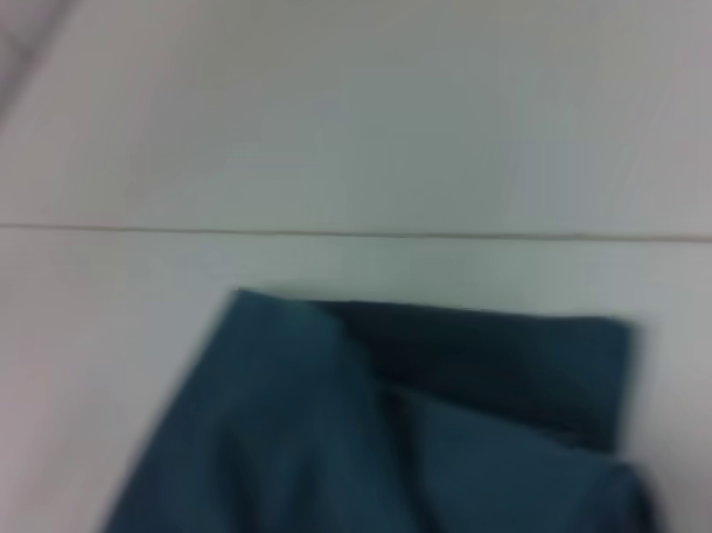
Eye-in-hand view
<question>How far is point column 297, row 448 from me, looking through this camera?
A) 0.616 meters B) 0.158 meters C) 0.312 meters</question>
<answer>C) 0.312 meters</answer>
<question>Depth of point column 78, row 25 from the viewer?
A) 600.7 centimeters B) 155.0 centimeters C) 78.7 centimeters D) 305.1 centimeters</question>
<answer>C) 78.7 centimeters</answer>
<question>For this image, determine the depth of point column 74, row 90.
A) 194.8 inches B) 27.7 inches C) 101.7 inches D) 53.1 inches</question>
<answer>B) 27.7 inches</answer>
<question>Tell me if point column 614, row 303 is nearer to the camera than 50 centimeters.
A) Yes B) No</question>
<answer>A) Yes</answer>
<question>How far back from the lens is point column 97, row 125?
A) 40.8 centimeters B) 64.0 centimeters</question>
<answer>B) 64.0 centimeters</answer>
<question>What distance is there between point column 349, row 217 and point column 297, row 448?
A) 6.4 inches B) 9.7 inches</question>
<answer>A) 6.4 inches</answer>
